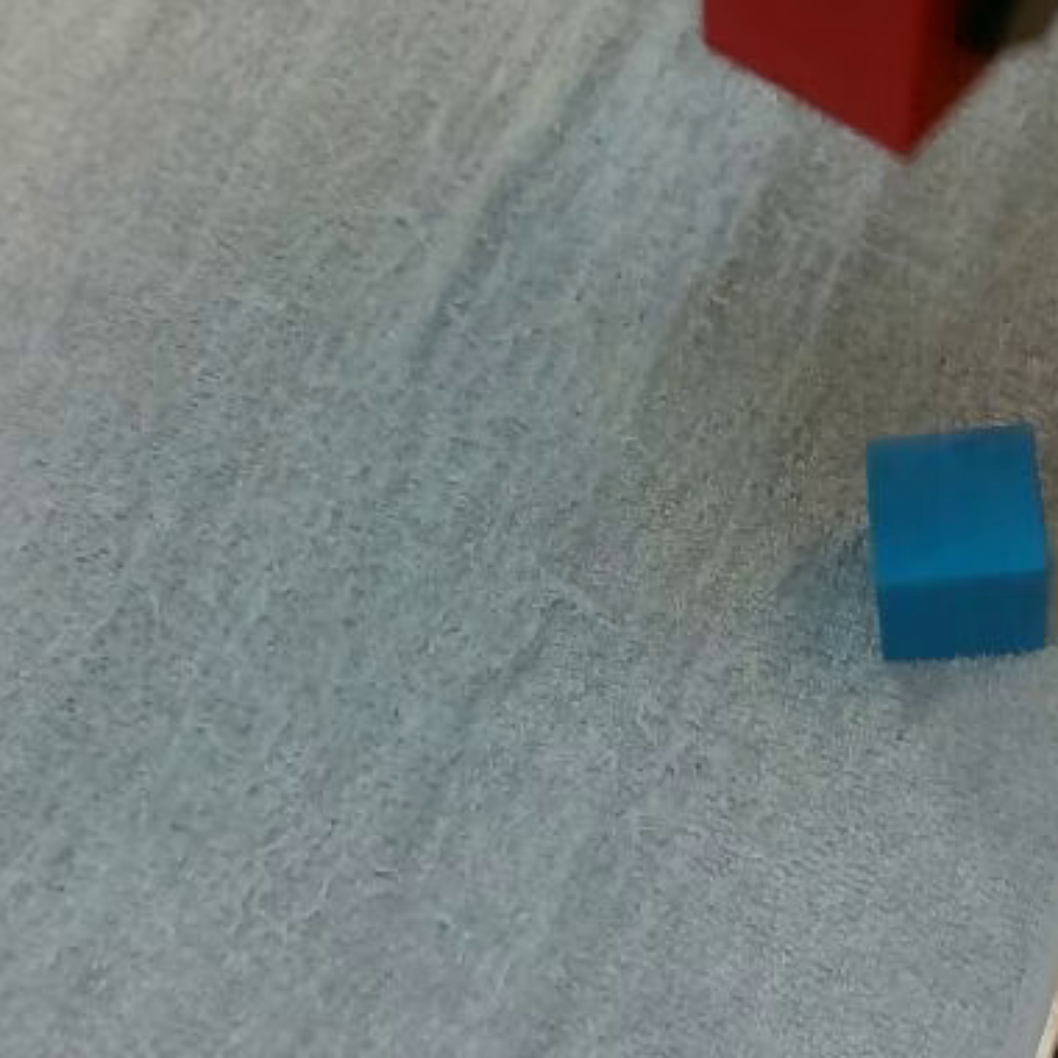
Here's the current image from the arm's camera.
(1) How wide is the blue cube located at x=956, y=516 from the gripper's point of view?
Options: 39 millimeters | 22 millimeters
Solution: 39 millimeters
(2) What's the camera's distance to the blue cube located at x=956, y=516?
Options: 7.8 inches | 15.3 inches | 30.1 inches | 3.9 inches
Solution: 15.3 inches
